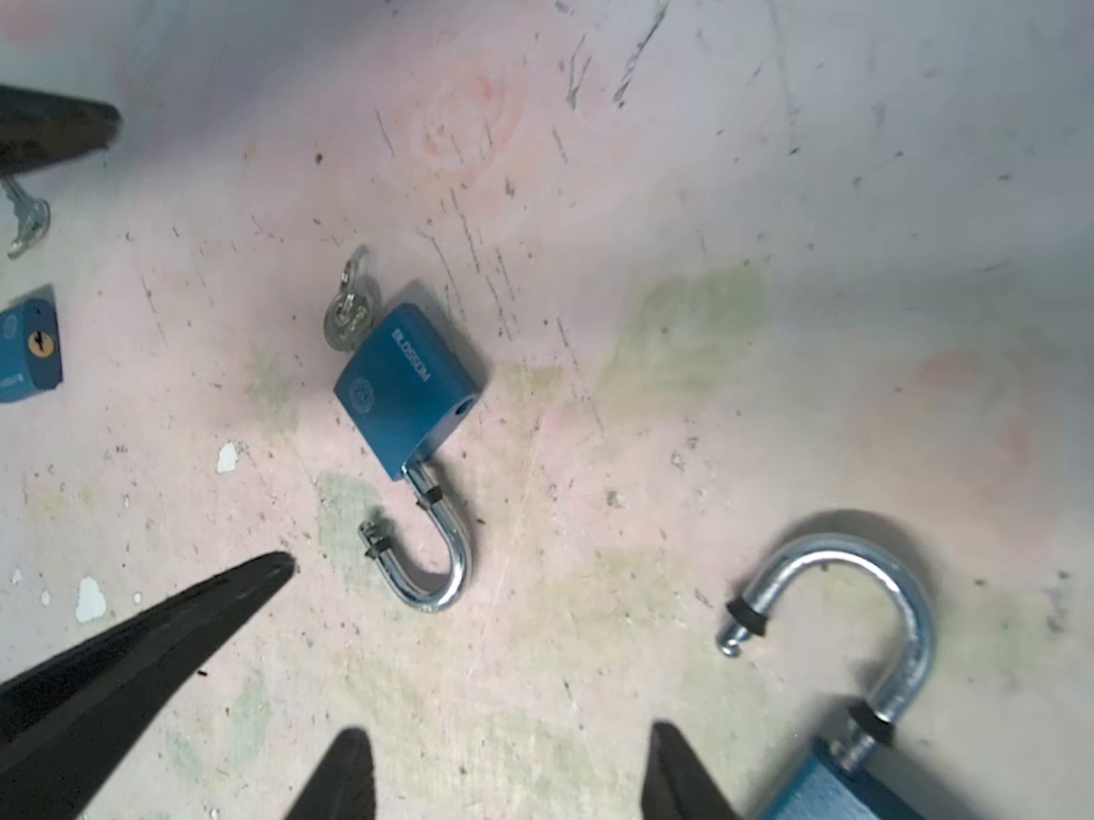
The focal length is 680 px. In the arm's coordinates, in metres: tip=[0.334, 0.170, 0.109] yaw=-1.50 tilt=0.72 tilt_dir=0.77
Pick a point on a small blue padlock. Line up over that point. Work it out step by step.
Small blue padlock: pixel (403, 387)
Going straight down, the gripper lands at: (672, 600)
Error right in the image ≈ -0.071 m
Error up in the image ≈ 0.052 m
Image right, in the arm's axes = (cos(yaw), sin(yaw)) = (cos(-1.50), sin(-1.50)) = (0.071, -0.997)
Image up, in the arm's axes = (-sin(yaw), cos(yaw)) = (0.997, 0.071)
Move = error right × image right + error up × image up = -0.071 × (0.071, -0.997) + 0.052 × (0.997, 0.071) = (0.047, 0.074) m
Target = tip + move = (0.334, 0.170) + (0.047, 0.074) = (0.381, 0.244) m
Distance to move = √(0.047² + 0.074²) = 0.088 m
Lined up to begin with (within 0.02 m)? 0.088 ≥ 0.02, so no
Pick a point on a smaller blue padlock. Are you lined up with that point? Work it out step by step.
Smaller blue padlock: pixel (11, 353)
Going straight down, the gripper lands at: (672, 600)
Error right in the image ≈ -0.274 m
Error up in the image ≈ 0.071 m
Image right, in the arm's axes = (cos(yaw), sin(yaw)) = (cos(-1.50), sin(-1.50)) = (0.071, -0.997)
Image up, in the arm's axes = (-sin(yaw), cos(yaw)) = (0.997, 0.071)
Move = error right × image right + error up × image up = -0.274 × (0.071, -0.997) + 0.071 × (0.997, 0.071) = (0.051, 0.278) m
Target = tip + move = (0.334, 0.170) + (0.051, 0.278) = (0.385, 0.448) m
Distance to move = √(0.051² + 0.278²) = 0.283 m
Lined up (within 0.02 m)? 0.283 ≥ 0.02, so no
